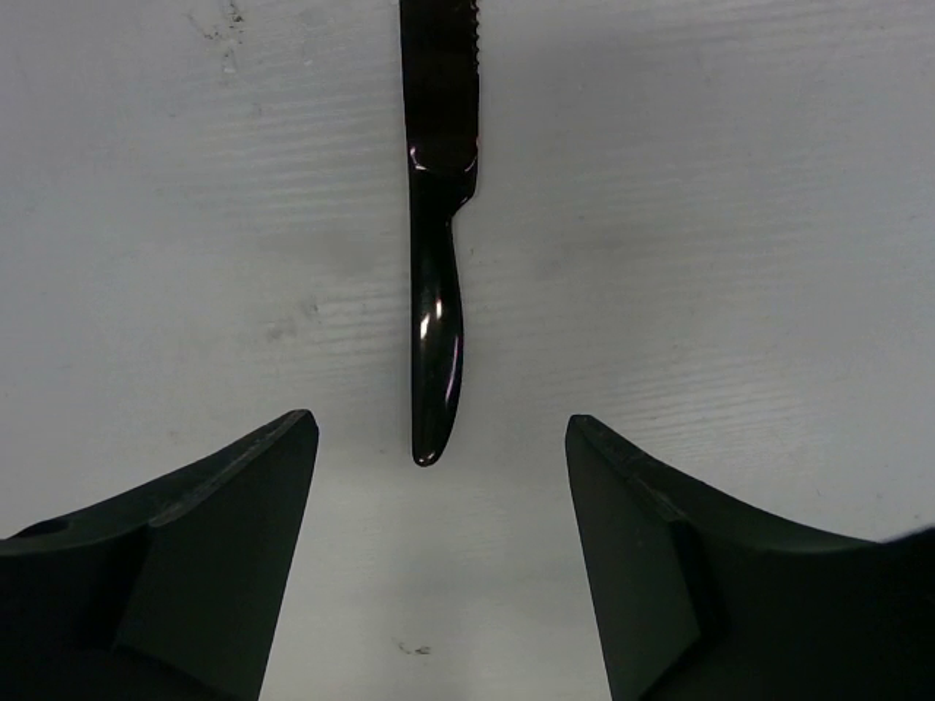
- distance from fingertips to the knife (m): 0.10
